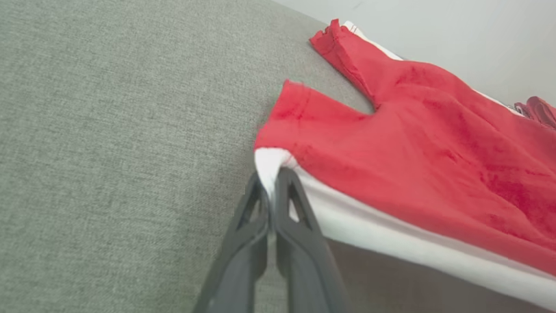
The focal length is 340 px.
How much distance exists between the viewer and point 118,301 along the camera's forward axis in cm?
11.8

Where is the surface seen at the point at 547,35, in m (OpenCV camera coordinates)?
(0.542, -0.244, 0.668)

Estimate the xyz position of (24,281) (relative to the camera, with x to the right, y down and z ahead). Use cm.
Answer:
(-9.0, 4.4, 11.0)

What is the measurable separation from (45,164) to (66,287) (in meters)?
0.056

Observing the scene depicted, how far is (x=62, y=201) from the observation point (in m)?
0.132

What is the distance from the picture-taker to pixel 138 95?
18.2 cm

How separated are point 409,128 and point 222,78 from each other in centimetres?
14.5

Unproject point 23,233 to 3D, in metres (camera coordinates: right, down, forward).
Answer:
(-0.097, 0.029, 0.119)

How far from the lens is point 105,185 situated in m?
0.144

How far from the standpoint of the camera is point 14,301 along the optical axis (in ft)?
0.345

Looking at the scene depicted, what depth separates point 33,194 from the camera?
0.422ft

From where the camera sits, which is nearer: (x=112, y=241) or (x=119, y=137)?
(x=112, y=241)

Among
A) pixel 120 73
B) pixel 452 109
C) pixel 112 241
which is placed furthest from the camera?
pixel 452 109

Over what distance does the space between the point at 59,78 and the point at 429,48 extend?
2.196 ft

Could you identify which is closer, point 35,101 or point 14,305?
point 14,305

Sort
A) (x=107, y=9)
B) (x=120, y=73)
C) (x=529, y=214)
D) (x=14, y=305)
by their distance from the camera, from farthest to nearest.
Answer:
(x=529, y=214), (x=107, y=9), (x=120, y=73), (x=14, y=305)

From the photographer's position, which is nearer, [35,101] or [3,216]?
[3,216]

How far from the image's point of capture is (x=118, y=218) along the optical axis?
13.7 centimetres

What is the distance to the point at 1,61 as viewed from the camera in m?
0.160

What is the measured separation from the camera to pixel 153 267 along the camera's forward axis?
0.430 ft

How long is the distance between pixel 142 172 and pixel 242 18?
0.200 metres

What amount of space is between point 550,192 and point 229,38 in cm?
27.6

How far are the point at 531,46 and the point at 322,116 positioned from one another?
2.275 ft
